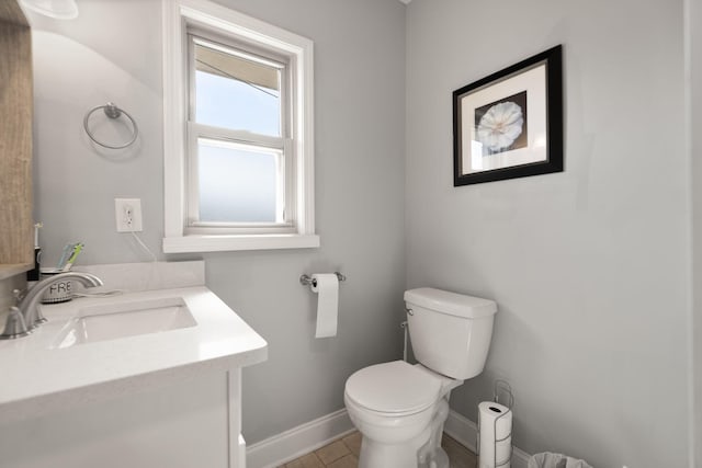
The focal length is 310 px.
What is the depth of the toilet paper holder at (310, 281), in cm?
156.2
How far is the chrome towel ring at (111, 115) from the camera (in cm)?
113.6
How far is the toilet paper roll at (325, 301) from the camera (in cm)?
153.4
